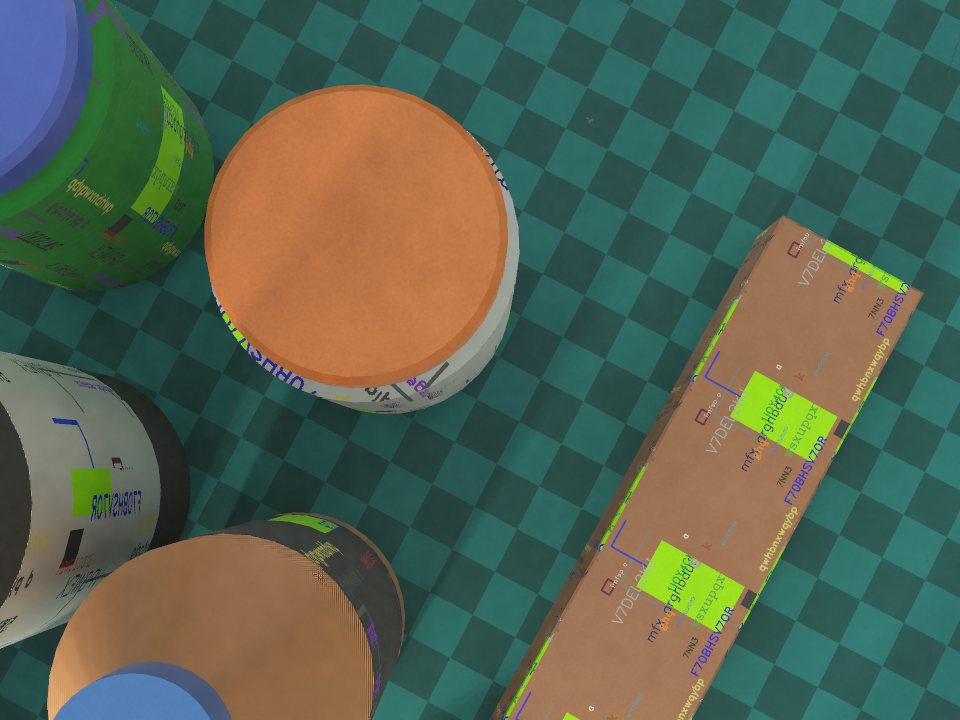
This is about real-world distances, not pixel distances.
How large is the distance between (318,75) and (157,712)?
0.260 metres

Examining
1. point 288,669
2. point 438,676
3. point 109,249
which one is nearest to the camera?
point 288,669

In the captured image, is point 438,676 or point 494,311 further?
point 438,676

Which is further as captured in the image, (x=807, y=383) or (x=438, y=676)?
(x=438, y=676)

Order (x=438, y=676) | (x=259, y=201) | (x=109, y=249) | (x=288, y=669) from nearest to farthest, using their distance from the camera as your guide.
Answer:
1. (x=288, y=669)
2. (x=259, y=201)
3. (x=109, y=249)
4. (x=438, y=676)

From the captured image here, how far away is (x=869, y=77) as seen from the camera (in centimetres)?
43.4

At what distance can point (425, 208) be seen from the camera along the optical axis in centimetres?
31.5

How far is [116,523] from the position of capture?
0.341 meters

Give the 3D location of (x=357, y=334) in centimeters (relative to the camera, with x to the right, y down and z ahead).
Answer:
(-2.8, -0.6, 31.3)

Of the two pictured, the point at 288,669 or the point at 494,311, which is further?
the point at 494,311

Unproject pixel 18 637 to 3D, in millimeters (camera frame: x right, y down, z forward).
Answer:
(-108, 65, 317)

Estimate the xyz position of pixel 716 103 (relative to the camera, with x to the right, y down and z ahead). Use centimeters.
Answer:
(7.6, -8.2, 43.3)

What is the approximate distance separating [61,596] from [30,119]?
111 mm

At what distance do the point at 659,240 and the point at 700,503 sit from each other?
0.297 ft

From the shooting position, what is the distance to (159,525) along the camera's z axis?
1.277 feet

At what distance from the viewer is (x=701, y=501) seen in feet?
1.268

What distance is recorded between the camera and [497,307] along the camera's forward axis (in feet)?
1.088

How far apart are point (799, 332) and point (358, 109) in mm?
150

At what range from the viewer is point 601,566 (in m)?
0.385

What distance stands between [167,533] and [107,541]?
6.7 centimetres

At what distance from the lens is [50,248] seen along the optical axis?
1.142ft

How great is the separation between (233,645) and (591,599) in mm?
152

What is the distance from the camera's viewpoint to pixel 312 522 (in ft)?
1.260
